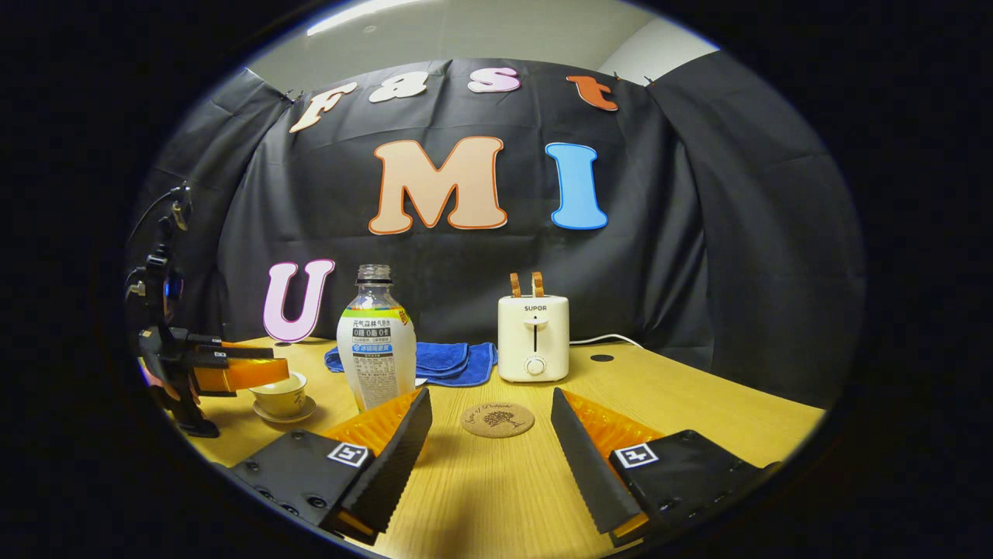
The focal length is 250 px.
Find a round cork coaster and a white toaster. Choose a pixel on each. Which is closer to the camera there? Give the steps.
Round cork coaster: pixel (494, 420), depth ≈ 27.8 cm
White toaster: pixel (532, 317), depth ≈ 40.6 cm
Compare the depths: 27.8 < 40.6
Answer: round cork coaster
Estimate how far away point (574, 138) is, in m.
0.612
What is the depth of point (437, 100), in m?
0.591
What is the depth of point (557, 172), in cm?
61.9
